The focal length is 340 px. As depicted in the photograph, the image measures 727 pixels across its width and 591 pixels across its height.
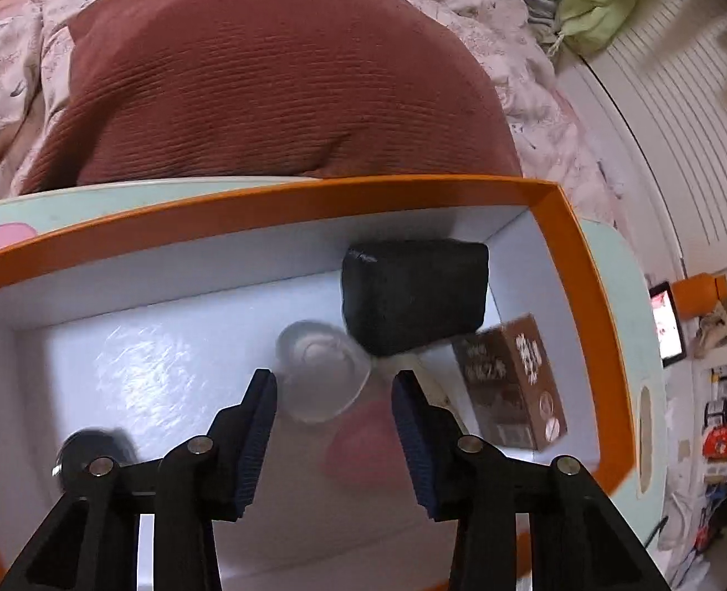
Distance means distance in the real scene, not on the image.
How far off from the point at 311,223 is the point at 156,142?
0.10 m

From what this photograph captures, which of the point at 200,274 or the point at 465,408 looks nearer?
the point at 200,274

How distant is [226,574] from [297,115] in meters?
0.21

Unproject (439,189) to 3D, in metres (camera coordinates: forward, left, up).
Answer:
(0.103, -0.025, 0.034)

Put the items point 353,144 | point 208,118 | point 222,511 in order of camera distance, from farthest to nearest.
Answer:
point 353,144 > point 208,118 > point 222,511

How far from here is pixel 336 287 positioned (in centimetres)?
14.8

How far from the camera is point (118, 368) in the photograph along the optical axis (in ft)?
0.37

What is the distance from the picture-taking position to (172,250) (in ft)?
0.29

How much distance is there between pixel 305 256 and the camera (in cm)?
12.4

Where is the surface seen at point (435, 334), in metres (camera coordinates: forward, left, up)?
(0.127, -0.028, -0.015)

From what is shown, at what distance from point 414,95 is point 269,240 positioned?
111 mm

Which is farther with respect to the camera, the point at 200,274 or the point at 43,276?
the point at 200,274

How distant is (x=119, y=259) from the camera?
0.270 ft

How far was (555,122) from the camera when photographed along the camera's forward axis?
15.46 inches

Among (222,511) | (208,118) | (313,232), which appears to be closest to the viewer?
(222,511)

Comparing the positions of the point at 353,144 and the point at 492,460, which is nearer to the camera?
the point at 492,460

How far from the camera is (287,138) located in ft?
0.47

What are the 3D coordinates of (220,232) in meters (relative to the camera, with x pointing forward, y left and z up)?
(0.090, 0.041, 0.018)

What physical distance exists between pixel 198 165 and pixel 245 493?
0.14 metres

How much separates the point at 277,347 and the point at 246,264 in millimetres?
38

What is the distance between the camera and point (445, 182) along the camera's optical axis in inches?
3.94

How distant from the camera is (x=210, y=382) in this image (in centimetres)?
12.3

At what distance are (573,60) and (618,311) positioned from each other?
749 millimetres
